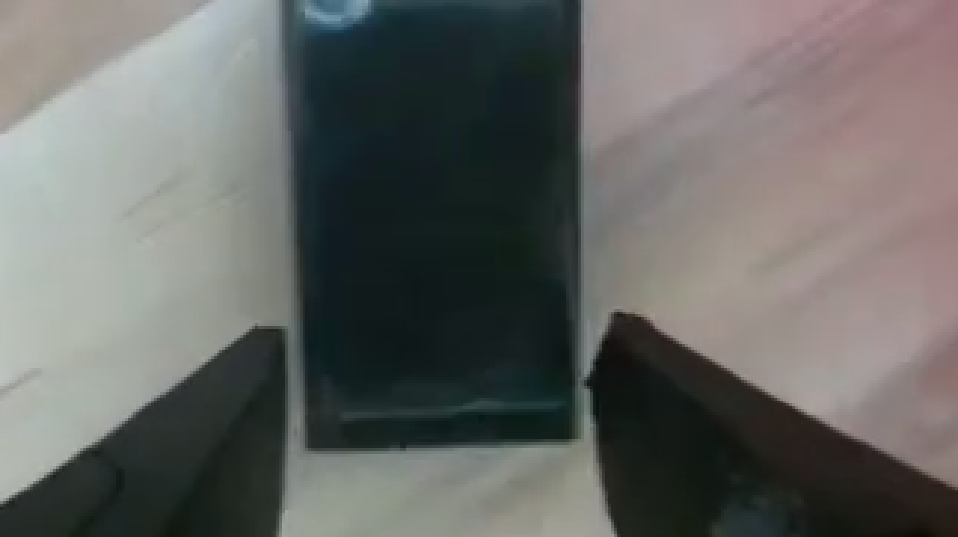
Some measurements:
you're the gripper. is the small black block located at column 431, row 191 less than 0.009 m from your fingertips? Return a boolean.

false

